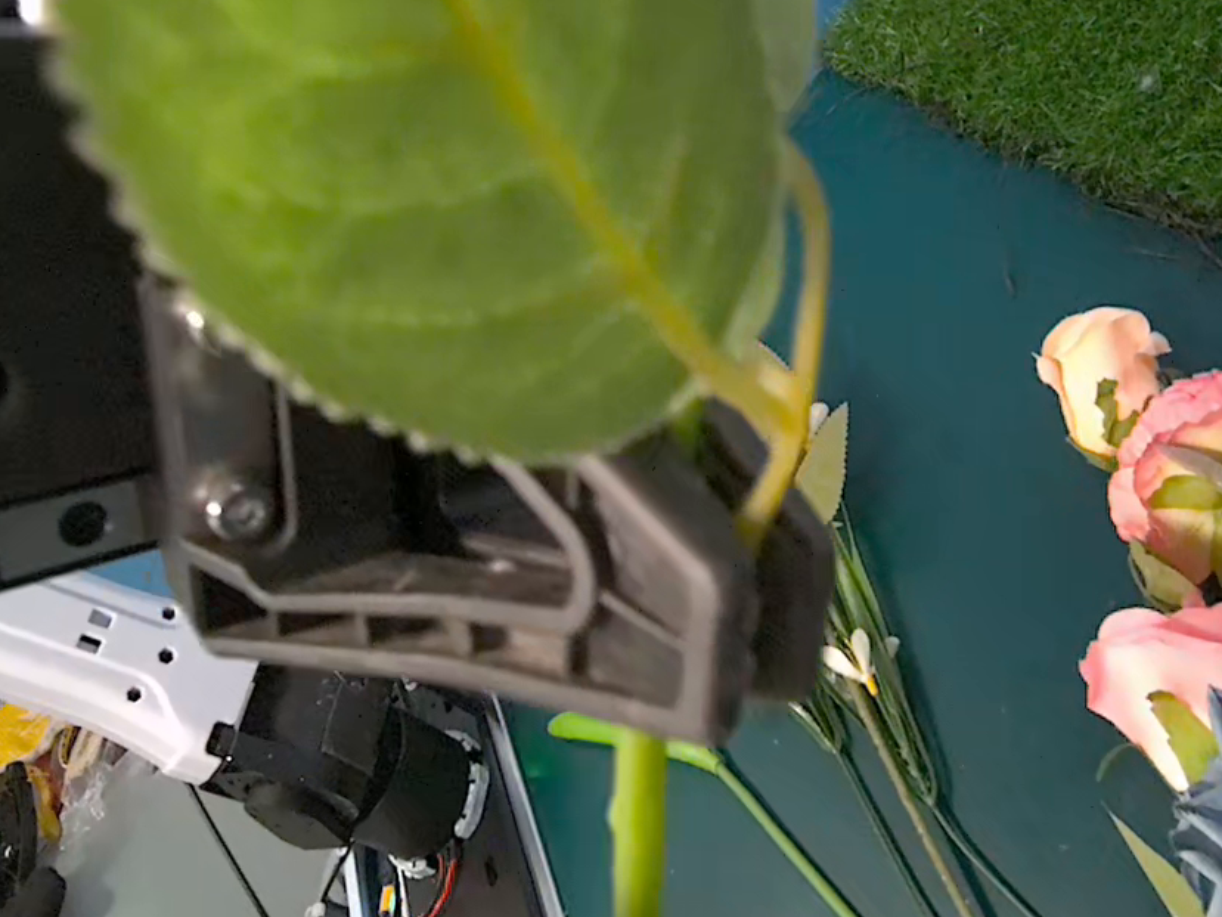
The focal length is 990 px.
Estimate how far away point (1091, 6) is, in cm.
55.7
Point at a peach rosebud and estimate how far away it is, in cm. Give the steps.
Pixel: (1100, 349)
Endpoints: (1066, 419), (1135, 312)
Apparent size = sqrt((1135 - 1066)^2 + (419 - 312)^2) = 127 px
Real size: about 4.8 cm
Depth = focal length * real size / apparent size = 990 * 4.8 / 127 = 37.4 cm
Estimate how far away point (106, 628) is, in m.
0.42
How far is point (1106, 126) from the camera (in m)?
0.50
